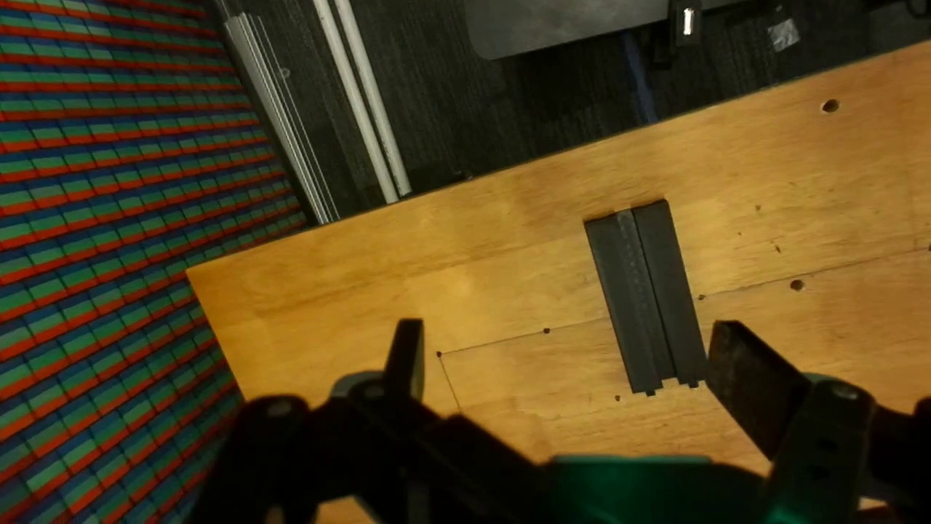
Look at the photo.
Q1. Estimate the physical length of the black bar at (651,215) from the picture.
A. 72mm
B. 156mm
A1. B

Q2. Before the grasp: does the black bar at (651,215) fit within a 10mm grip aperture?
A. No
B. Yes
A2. A

